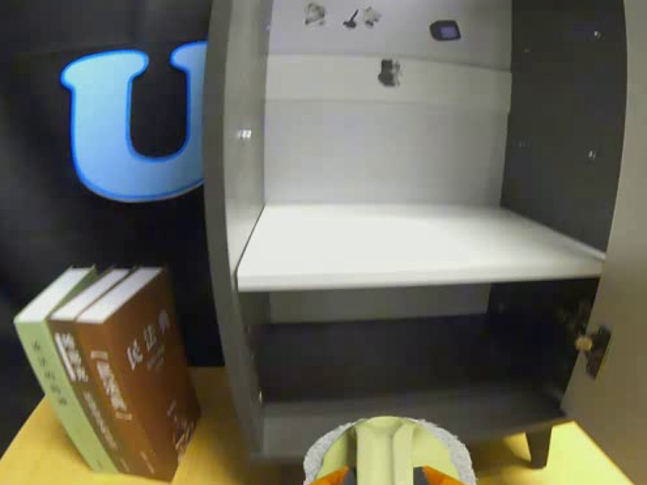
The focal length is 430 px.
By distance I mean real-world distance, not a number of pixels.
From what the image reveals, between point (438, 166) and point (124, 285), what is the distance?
0.469 meters

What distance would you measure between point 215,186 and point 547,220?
405 mm

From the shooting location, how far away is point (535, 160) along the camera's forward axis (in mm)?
506

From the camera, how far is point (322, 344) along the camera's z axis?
537 millimetres

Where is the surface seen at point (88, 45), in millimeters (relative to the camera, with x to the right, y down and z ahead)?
(-432, -403, 579)

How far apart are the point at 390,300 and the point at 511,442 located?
29.6cm

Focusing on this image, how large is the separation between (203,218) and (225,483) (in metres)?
0.485

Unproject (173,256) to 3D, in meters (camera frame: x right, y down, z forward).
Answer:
(-0.275, 0.025, 0.727)

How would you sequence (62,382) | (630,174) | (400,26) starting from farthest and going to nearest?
(400,26) > (62,382) > (630,174)

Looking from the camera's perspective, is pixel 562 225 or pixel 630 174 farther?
pixel 562 225

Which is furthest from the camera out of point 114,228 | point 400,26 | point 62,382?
point 114,228

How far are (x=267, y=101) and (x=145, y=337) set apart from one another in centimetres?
38.6

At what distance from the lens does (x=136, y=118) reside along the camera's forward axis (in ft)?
2.122

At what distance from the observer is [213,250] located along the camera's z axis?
12.20 inches

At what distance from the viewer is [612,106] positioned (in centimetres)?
33.4

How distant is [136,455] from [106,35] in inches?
29.44

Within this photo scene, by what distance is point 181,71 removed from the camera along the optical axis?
64.1 centimetres

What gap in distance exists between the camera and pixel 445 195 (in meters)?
0.608

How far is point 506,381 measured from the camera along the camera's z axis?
0.432 m

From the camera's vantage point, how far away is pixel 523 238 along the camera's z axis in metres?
0.416

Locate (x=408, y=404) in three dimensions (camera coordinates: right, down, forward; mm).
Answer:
(87, 196, 408)

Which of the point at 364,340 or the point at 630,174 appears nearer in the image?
the point at 630,174

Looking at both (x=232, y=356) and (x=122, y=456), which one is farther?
(x=122, y=456)
